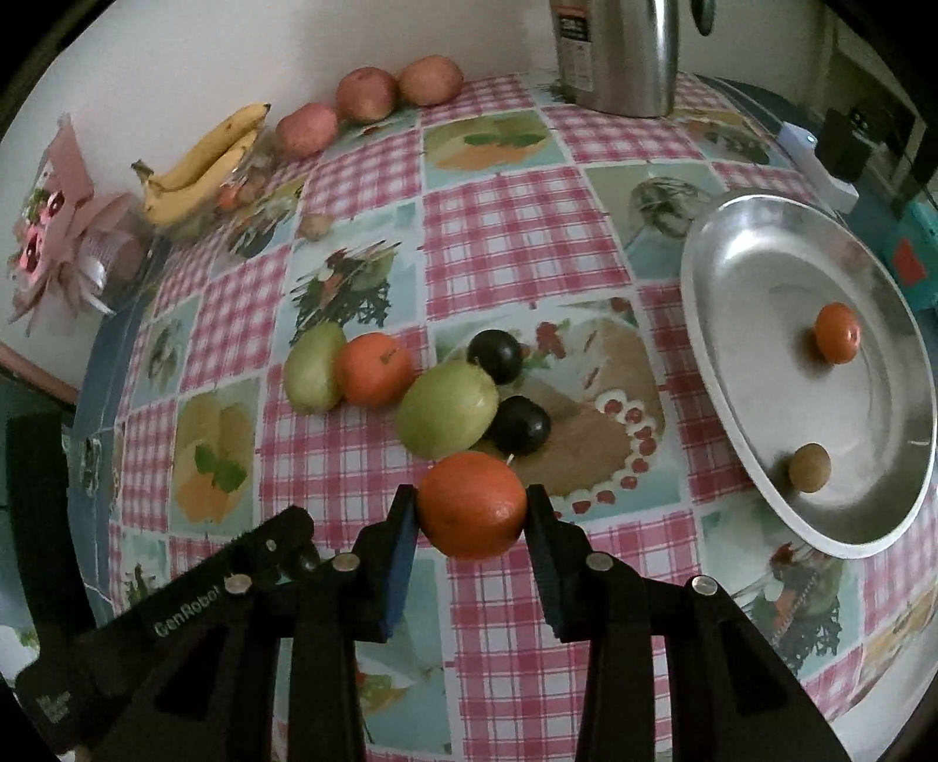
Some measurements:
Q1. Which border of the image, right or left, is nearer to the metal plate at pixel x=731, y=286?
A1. right

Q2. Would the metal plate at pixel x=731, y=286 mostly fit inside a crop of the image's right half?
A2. yes

